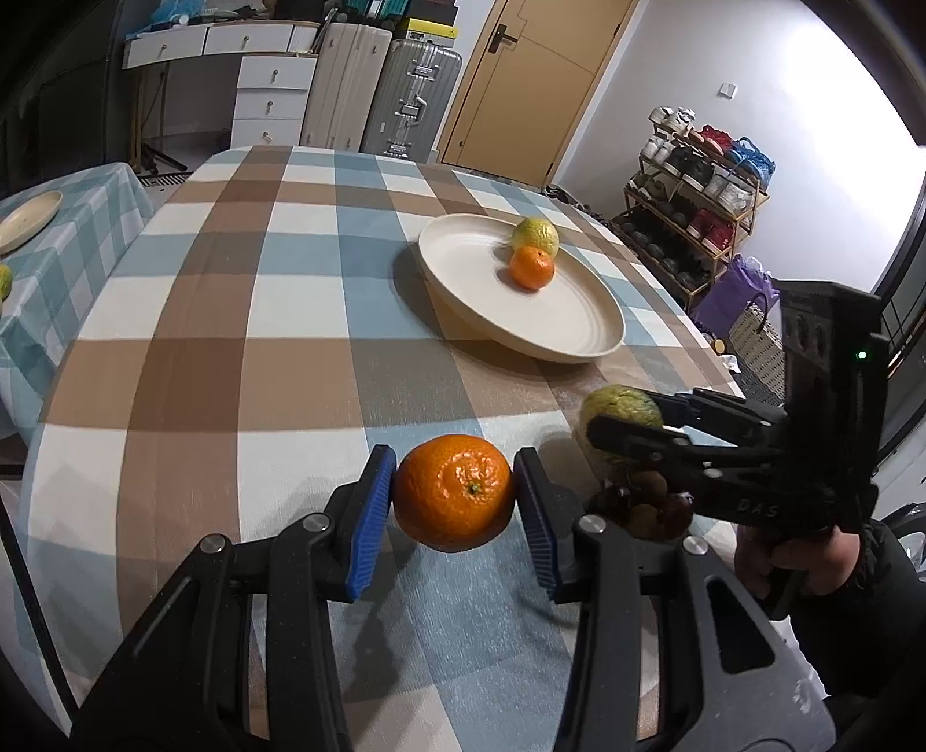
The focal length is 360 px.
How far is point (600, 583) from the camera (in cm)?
6.1
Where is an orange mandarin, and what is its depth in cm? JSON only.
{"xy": [454, 491], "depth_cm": 10.3}
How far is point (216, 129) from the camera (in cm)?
135.5
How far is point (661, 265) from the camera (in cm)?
146.9
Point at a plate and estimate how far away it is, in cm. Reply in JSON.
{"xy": [481, 272], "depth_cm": 31.1}
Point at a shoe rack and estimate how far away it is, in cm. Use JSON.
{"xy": [694, 202], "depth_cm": 131.0}
